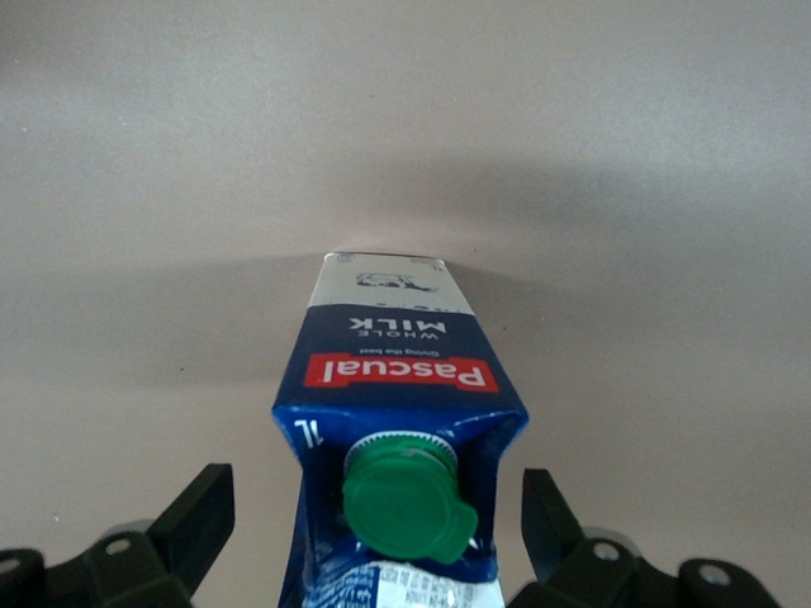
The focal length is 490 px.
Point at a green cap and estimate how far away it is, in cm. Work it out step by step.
Pixel: (403, 507)
Edges: (410, 432), (410, 559)
Apparent span = 559 − 432 = 127 px
True span ≈ 3.3 cm
Distance from the camera = focal length × true span / apparent span = 490 × 3.3 / 127 = 12.7 cm
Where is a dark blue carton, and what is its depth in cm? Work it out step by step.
Pixel: (398, 411)
Edges: (283, 430), (518, 430)
Apparent span = 518 − 283 = 235 px
True span ≈ 6.5 cm
Distance from the camera = focal length × true span / apparent span = 490 × 6.5 / 235 = 13.6 cm
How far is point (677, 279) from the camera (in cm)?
33.4
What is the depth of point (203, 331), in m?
0.318
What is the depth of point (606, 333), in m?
0.343
